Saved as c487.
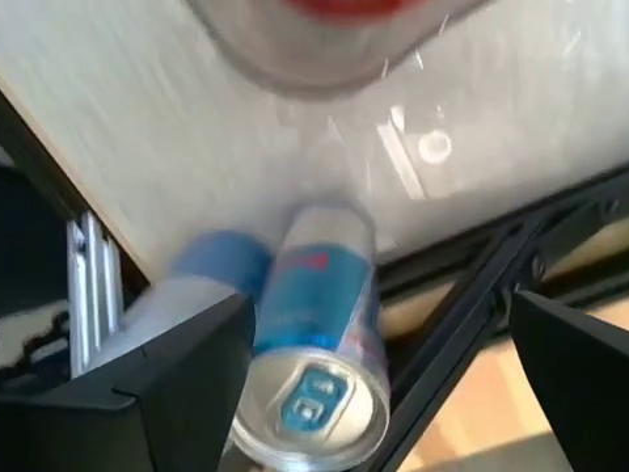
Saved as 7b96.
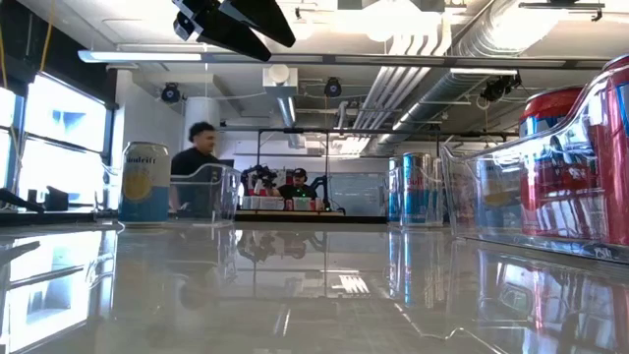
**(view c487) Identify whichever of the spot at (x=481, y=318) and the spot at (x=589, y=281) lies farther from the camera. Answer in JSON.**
{"result": "spot at (x=589, y=281)"}

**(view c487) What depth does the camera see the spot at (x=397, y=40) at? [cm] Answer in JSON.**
{"result_cm": 20.7}

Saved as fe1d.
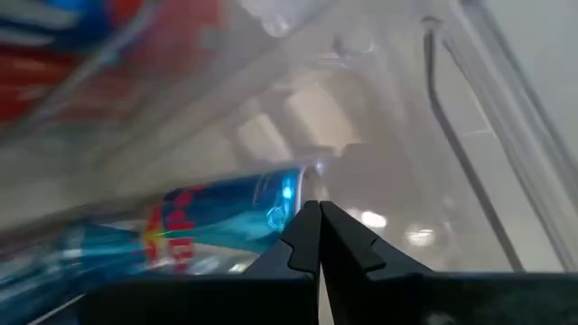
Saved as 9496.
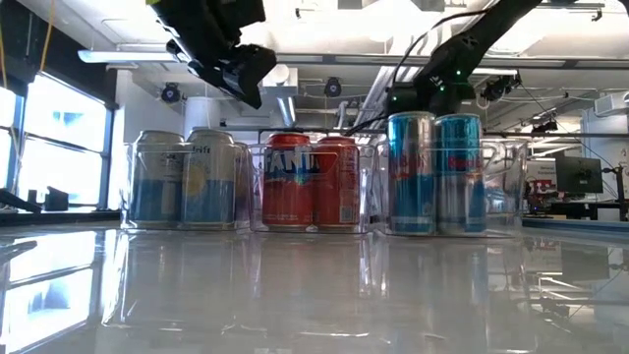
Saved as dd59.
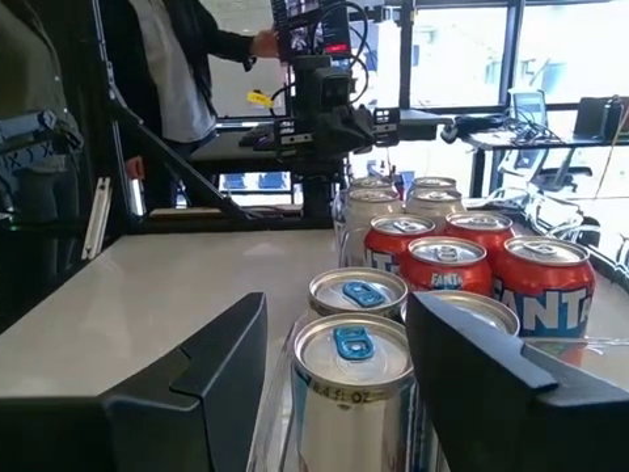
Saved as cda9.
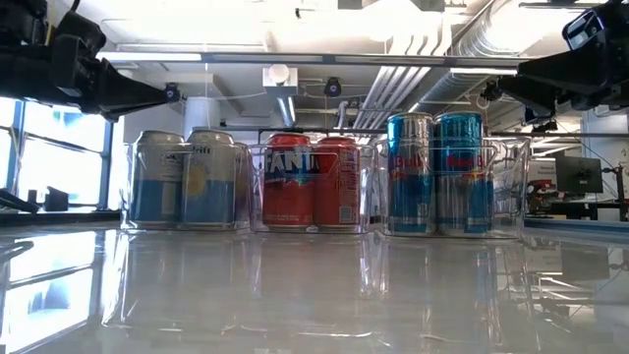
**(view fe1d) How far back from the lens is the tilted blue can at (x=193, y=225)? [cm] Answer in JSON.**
{"result_cm": 13.9}

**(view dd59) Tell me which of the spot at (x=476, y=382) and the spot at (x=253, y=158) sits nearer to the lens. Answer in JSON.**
{"result": "spot at (x=476, y=382)"}

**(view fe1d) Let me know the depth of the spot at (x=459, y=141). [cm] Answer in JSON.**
{"result_cm": 13.8}

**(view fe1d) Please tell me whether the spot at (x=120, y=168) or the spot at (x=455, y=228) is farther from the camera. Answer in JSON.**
{"result": "spot at (x=120, y=168)"}

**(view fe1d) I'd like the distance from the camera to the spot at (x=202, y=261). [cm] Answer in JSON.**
{"result_cm": 13.6}

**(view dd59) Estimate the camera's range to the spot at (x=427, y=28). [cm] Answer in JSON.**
{"result_cm": 340.5}

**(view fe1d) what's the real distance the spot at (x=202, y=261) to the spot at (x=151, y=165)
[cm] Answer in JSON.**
{"result_cm": 8.6}

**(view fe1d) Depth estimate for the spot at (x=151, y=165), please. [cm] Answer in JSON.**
{"result_cm": 19.0}

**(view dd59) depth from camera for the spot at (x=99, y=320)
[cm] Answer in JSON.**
{"result_cm": 47.5}

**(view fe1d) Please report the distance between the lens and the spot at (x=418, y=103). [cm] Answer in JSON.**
{"result_cm": 14.1}

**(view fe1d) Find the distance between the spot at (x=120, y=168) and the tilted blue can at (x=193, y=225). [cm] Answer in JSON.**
{"result_cm": 9.4}

